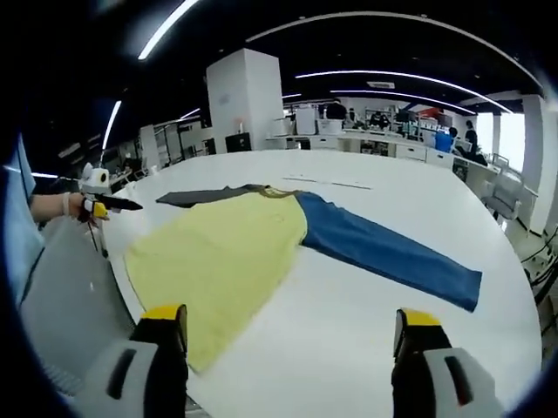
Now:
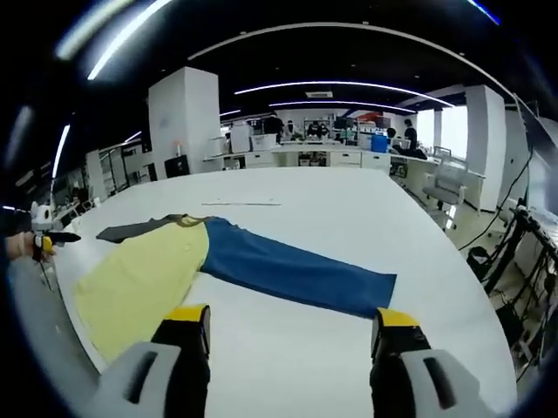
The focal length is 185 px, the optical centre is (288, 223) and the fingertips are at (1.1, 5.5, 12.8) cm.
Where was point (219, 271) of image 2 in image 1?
[324, 246]
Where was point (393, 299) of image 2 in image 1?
[480, 295]
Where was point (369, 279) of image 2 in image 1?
[461, 273]
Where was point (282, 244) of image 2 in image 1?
[382, 227]
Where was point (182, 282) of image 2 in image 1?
[282, 253]
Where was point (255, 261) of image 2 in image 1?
[361, 241]
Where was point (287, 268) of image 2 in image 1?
[394, 251]
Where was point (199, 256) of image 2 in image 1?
[296, 229]
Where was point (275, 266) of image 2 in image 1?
[381, 247]
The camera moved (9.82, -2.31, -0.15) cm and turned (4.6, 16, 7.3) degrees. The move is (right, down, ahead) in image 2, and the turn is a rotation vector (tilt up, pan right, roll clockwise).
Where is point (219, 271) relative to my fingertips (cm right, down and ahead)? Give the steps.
Match in image 1: (324, 246)
Lens distortion: too large to triangulate
Depth by eye ≈ 28.4 cm
Right of the camera ≈ -11.5 cm
Down from the camera ≈ 8.0 cm
From the fingertips = (right, down, depth) - fingertips = (-11.5, 8.0, 28.4) - (1.1, 5.5, 12.8) = (-12.6, 2.5, 15.6) cm
Between the fingers? no
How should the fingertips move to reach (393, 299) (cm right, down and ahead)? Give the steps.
Match in image 1: (480, 295)
Lens distortion: too large to triangulate
Depth by eye ≈ 21.1 cm
Right of the camera ≈ 14.6 cm
Down from the camera ≈ 10.7 cm
From the fingertips = (right, down, depth) - fingertips = (14.6, 10.7, 21.1) - (1.1, 5.5, 12.8) = (13.5, 5.2, 8.3) cm
Between the fingers? no
